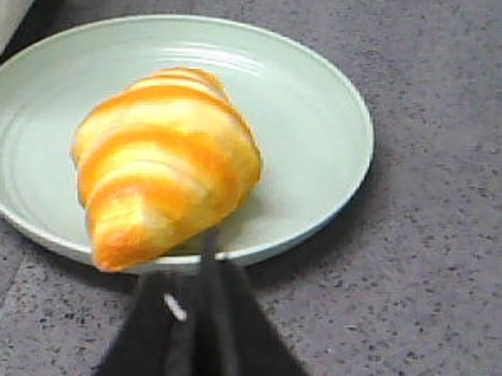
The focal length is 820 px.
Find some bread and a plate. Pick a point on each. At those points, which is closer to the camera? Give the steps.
Bread: at (167, 158), depth ~ 32.7 cm
Plate: at (308, 116), depth ~ 43.2 cm
Depths: 32.7 < 43.2
Closer to the camera: bread
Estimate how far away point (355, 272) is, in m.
0.356
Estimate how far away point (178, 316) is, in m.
0.097
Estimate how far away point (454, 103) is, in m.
0.459
